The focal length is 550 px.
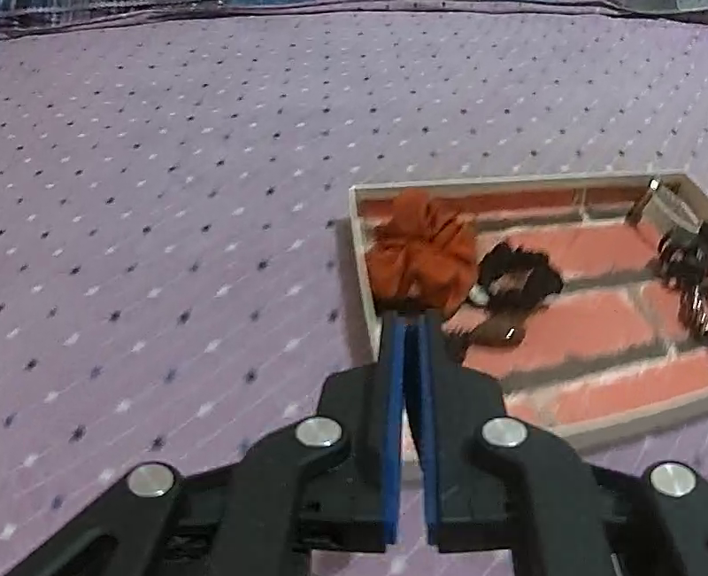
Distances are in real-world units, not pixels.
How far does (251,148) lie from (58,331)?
281 millimetres

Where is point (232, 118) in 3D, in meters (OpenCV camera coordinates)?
(-0.142, -0.189, 0.593)

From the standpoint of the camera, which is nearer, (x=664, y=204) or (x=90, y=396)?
(x=90, y=396)

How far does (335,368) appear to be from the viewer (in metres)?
0.348

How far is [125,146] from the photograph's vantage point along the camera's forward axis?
0.555 meters

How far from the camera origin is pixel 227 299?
390 millimetres

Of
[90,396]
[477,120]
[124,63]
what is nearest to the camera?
[90,396]

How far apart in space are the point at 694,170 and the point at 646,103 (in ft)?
0.562

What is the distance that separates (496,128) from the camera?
0.574 metres

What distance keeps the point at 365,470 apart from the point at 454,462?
0.012m

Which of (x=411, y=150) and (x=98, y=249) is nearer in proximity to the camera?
(x=98, y=249)

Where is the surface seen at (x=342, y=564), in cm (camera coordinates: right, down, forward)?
(-0.9, 14.2, 25.3)

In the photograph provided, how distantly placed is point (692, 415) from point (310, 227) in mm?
324

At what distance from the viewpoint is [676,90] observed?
67.8 cm

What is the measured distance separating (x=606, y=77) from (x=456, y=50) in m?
0.239

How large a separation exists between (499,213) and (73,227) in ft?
1.261

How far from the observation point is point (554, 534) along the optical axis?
5.5 centimetres

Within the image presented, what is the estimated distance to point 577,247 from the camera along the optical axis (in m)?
0.428

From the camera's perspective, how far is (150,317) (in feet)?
1.235

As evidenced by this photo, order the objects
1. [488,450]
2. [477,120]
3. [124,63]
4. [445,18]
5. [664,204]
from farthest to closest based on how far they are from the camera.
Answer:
[445,18] → [124,63] → [477,120] → [664,204] → [488,450]

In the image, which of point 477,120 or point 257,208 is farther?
point 477,120

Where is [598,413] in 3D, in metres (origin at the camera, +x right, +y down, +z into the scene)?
(0.150, 0.084, 0.315)

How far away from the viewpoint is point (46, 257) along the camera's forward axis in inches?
16.52
